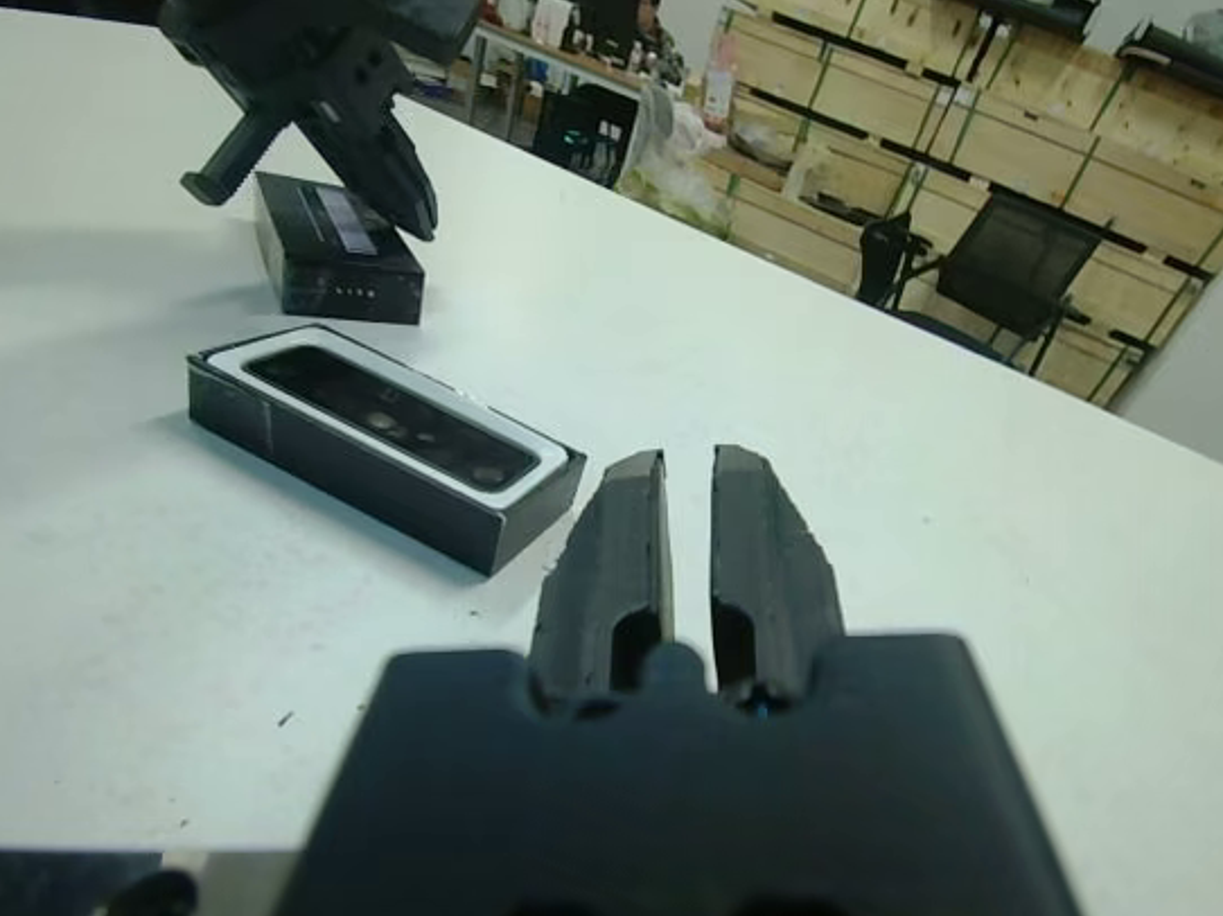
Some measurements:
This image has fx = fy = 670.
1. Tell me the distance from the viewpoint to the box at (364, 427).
190 mm
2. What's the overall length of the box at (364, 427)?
109 mm
